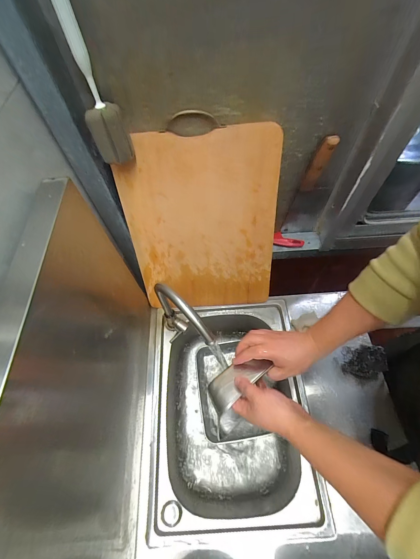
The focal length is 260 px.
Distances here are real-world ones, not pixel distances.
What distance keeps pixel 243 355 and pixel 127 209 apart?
36.2 centimetres

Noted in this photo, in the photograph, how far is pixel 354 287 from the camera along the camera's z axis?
42.2 centimetres

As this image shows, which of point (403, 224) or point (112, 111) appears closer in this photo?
point (112, 111)

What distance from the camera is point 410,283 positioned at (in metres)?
0.36

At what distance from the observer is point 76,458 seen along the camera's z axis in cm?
62.7

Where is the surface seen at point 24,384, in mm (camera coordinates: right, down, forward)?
(-359, 204, 502)

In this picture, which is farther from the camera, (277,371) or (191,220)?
(191,220)

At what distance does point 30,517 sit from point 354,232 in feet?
3.09

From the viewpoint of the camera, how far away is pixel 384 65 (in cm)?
40.9

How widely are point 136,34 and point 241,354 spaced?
0.50 m

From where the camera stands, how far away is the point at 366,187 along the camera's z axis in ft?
1.73

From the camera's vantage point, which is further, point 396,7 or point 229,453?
point 229,453

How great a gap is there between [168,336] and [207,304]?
0.13 meters

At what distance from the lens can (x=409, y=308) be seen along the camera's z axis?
1.222 ft

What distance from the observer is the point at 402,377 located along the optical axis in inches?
22.57

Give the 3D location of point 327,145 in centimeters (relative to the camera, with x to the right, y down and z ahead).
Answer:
(21.6, -24.6, 47.7)

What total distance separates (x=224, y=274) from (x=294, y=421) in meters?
0.35

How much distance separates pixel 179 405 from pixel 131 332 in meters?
0.25

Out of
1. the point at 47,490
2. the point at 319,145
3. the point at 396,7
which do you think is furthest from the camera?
the point at 47,490

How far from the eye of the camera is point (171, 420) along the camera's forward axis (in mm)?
676

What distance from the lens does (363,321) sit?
428mm

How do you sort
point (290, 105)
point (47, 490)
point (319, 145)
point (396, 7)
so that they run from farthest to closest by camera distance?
point (47, 490) → point (319, 145) → point (290, 105) → point (396, 7)

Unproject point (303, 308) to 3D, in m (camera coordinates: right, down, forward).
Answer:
(0.250, 0.078, 0.693)
